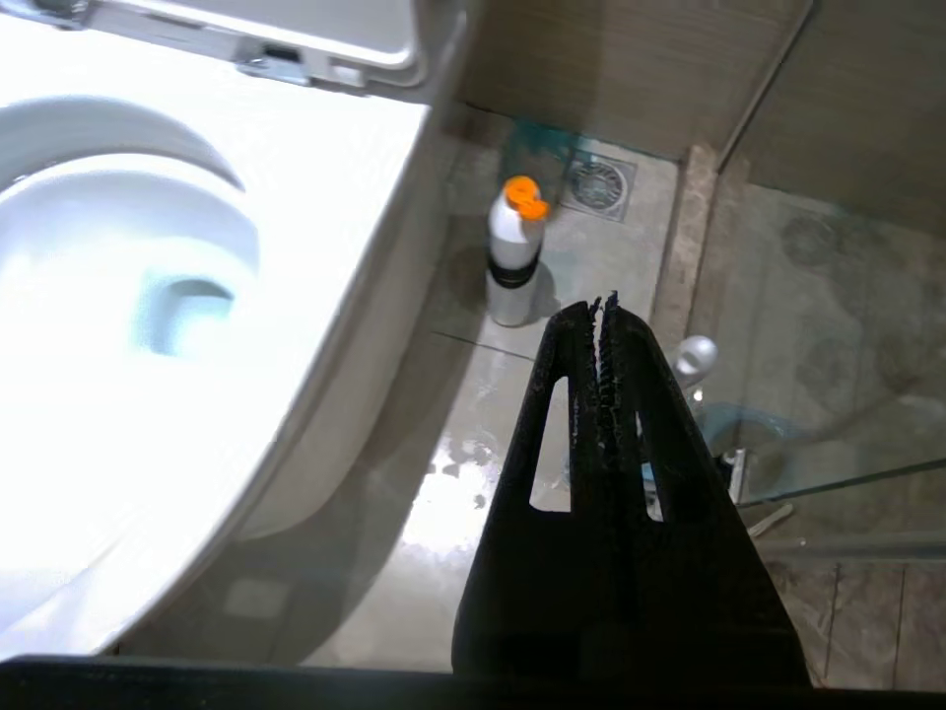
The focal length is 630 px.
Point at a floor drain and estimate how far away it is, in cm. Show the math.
Location: (601, 176)
Opposite edges: (567, 176), (629, 193)
Size in the image = √((629 − 567)² + (193 − 176)²) = 64 px
Actual size ≈ 9.5 cm
Depth = focal length × actual size ÷ size in the image = 630 × 9.5 ÷ 64 = 93.5 cm
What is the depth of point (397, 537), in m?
0.768
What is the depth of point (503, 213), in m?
0.634
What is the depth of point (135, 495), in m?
0.503
